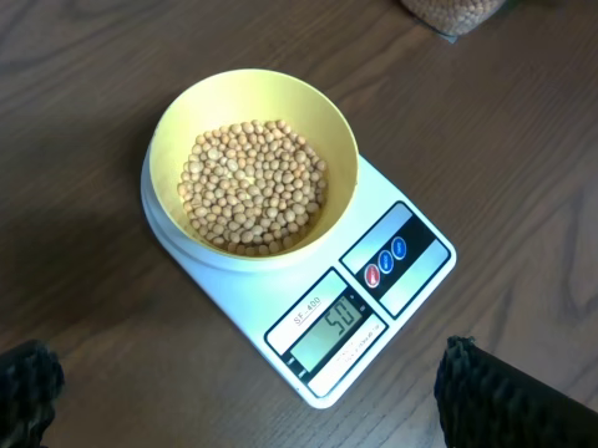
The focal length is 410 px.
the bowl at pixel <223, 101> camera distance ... 267 millimeters
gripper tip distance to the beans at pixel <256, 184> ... 188 millimeters
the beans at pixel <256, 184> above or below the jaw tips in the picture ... above
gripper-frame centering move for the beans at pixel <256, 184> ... 2 millimeters to the right, then 23 millimeters down
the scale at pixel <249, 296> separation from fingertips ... 174 millimeters
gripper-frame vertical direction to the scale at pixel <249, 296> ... down
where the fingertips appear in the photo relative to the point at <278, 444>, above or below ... above
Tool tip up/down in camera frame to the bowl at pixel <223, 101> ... up
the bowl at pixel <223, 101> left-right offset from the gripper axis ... 19 millimeters to the left
